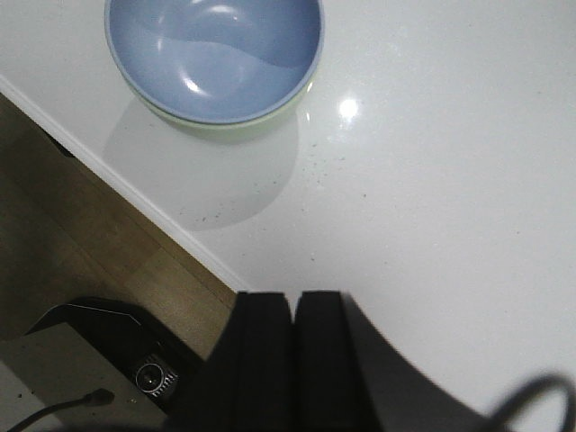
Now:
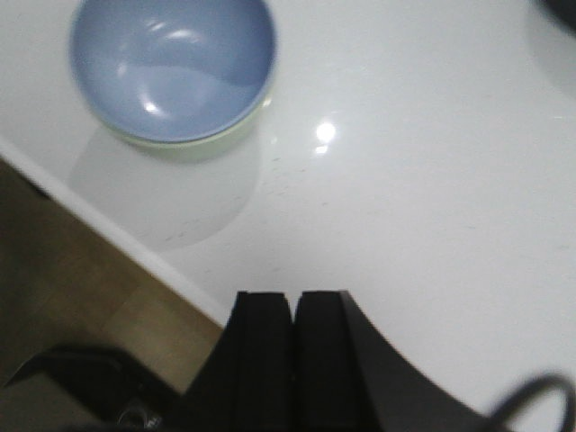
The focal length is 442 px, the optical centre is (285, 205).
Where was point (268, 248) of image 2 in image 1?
[300, 237]
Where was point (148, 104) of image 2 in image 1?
[184, 81]
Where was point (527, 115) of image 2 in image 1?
out of view
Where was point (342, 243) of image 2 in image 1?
[375, 236]
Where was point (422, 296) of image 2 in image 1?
[454, 296]
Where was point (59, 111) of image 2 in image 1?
[96, 82]
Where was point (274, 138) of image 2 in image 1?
[312, 122]
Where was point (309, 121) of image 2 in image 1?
[348, 106]
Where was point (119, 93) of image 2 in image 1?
[157, 68]
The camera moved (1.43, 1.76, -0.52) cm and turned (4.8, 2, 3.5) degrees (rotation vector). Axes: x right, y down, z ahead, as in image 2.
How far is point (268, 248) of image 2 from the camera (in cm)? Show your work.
Same point in image 1: (300, 237)
Lens distortion: small
Without the rotation = (300, 237) rotated by (-4.8, -2, -3.5) degrees = (288, 274)
Disparity in y = 274 - 248 = 26 px
Pixels from centre = 274 - 205 = 69 px
Depth = (focal length * move down - pixels from centre * move ahead) / disparity = (442 * 1.76 - 69 * (-0.52)) / 26 = (777.92 - (-35.88)) / 26 = 813.8 / 26 = 31.3 cm
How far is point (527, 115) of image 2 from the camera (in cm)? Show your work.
Same point in image 1: out of view, so can't triangulate
Depth ~ 37.4 cm
